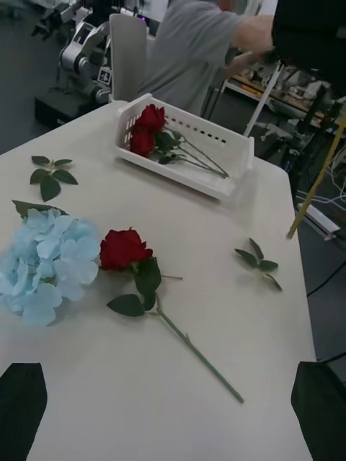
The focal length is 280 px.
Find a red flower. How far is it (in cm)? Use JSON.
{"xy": [115, 250], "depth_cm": 45.9}
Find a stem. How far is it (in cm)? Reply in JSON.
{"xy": [185, 338], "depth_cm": 42.3}
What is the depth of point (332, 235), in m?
2.338
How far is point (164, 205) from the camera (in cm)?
66.3
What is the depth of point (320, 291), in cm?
185.2
